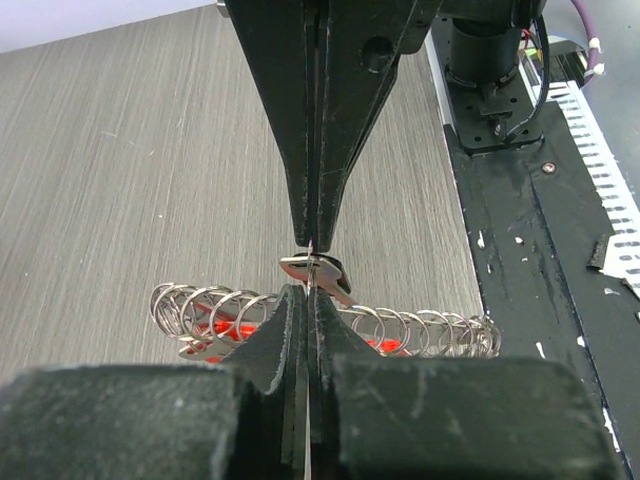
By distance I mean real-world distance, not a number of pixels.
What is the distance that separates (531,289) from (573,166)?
120 millimetres

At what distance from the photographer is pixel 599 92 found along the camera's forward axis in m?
0.382

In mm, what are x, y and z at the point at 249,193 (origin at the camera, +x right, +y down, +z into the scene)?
(-70, -46, 410)

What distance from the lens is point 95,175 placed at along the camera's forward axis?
18.57 inches

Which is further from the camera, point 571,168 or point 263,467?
point 571,168

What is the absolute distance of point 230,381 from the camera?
0.111 feet

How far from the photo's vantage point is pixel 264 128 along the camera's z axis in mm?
452

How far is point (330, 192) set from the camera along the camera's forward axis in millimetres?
137

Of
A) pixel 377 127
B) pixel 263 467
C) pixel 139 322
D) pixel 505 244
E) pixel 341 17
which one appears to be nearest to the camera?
pixel 263 467

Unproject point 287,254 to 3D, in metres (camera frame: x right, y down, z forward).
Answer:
(-0.029, 0.013, 0.366)

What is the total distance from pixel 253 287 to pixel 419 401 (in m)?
0.333

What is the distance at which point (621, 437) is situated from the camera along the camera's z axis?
0.822 ft

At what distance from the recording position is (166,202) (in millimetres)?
429

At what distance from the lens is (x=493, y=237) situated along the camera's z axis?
0.333 meters

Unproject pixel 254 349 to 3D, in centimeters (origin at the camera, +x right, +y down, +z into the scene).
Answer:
(-1.4, 2.3, 8.8)

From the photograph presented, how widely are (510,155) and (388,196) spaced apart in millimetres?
113

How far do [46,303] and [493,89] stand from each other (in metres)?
0.475

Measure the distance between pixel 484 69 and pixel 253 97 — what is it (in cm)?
24.9

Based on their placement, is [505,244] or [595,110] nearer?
[505,244]

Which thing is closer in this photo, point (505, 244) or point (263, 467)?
point (263, 467)

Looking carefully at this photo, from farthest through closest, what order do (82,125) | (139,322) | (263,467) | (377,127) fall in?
(82,125) > (377,127) > (139,322) > (263,467)

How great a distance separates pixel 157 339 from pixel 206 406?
0.353m

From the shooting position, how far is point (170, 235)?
0.405 meters
